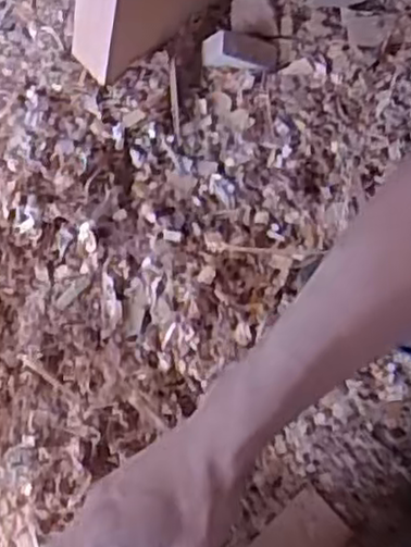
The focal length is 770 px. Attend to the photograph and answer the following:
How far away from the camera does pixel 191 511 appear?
44.1 cm

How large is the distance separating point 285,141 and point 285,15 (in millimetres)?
120

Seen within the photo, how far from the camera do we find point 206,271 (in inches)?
23.06

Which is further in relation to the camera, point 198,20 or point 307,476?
point 198,20

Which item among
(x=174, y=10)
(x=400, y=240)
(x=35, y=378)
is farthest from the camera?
(x=174, y=10)

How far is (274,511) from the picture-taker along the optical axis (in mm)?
549

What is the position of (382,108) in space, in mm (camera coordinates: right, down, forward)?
(147, -137, 627)

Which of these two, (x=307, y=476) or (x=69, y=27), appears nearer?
(x=307, y=476)

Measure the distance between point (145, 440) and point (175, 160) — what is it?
8.59 inches

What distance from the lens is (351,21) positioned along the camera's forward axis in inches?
25.49

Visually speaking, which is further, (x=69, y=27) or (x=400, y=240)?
(x=69, y=27)

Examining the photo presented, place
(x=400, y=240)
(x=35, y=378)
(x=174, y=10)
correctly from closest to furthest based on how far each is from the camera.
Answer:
(x=400, y=240) → (x=35, y=378) → (x=174, y=10)

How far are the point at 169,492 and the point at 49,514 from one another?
0.410ft

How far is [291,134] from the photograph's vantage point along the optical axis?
0.628 metres

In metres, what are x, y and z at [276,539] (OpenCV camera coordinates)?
(0.047, 0.176, 0.545)

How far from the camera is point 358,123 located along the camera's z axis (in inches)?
24.75

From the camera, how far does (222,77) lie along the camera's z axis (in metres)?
0.634

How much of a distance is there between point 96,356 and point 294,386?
0.191 meters

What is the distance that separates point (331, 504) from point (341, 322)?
7.42 inches

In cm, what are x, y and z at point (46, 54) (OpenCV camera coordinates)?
(-13.6, -18.7, 63.5)

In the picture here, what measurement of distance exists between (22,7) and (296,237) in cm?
31.4

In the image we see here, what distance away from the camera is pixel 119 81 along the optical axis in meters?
0.630

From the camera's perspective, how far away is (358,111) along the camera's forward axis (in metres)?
0.632
